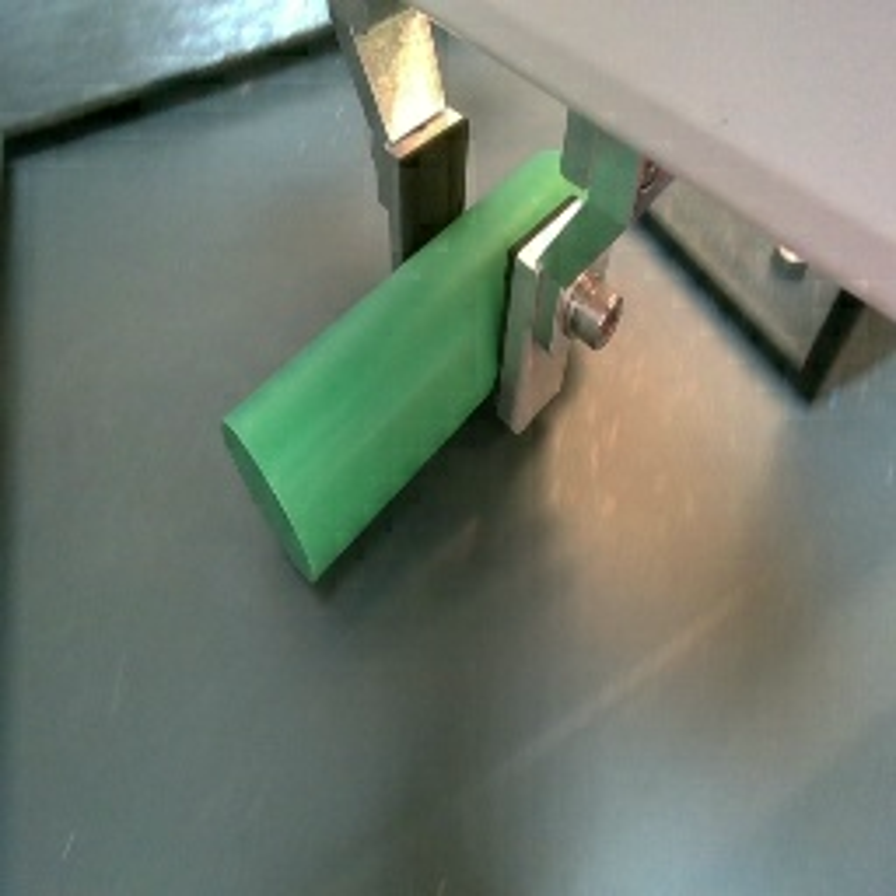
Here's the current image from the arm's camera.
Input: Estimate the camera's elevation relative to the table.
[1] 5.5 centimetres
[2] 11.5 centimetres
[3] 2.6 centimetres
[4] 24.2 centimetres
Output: 2
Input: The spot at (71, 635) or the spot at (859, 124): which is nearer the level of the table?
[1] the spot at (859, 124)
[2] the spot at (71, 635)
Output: 2
